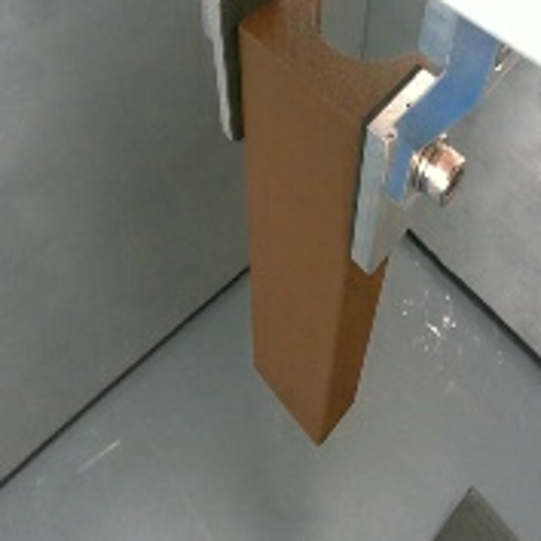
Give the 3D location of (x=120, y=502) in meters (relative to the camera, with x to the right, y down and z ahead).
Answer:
(-0.098, 0.114, 0.315)

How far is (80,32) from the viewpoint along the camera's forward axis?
0.320 metres

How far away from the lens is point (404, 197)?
11.4cm

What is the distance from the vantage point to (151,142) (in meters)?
0.348

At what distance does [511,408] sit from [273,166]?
0.957 ft

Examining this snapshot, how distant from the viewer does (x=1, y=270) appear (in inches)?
12.00

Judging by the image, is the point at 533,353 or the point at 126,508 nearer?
the point at 126,508

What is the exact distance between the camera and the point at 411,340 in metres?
0.377

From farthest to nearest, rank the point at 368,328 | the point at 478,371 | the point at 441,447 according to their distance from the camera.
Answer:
the point at 478,371 > the point at 441,447 > the point at 368,328

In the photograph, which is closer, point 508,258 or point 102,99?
point 102,99

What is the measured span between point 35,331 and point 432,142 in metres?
0.289

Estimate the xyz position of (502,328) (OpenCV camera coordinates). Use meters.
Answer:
(0.191, 0.036, 0.385)

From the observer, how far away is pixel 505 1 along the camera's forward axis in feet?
0.218

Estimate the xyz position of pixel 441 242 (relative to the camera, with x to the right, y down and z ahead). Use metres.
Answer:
(0.147, -0.018, 0.403)

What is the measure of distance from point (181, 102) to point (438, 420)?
0.260 metres

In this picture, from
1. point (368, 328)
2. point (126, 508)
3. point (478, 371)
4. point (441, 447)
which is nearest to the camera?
point (368, 328)

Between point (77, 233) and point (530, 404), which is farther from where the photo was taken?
point (530, 404)

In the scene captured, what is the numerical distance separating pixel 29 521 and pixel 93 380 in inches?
2.97

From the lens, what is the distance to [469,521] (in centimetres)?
28.8

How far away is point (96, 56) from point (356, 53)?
234 mm

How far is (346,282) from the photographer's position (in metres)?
0.151

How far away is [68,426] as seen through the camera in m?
0.337

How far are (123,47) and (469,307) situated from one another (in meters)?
0.309
